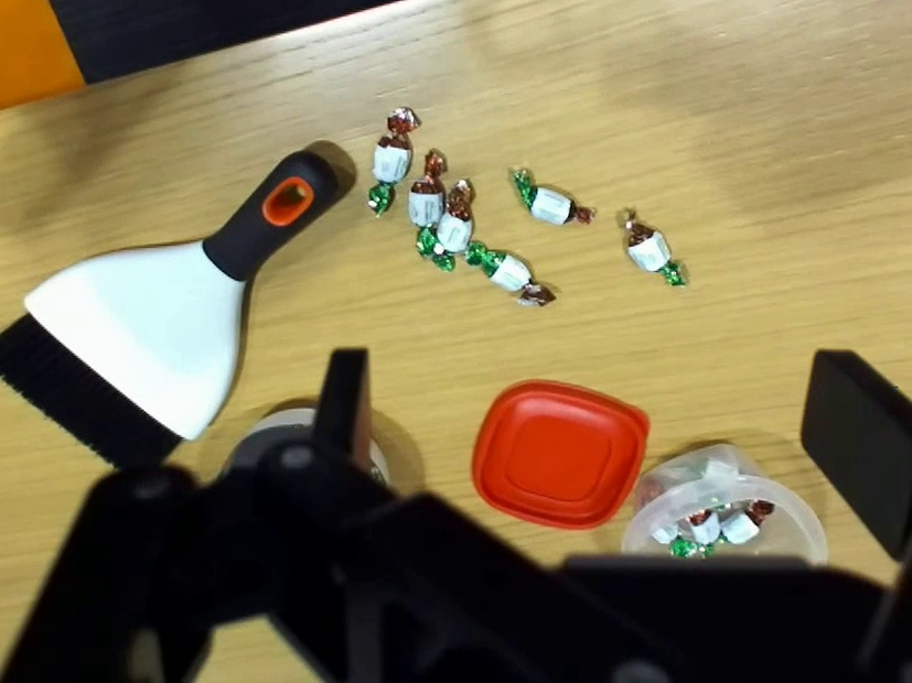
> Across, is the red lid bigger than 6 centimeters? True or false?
true
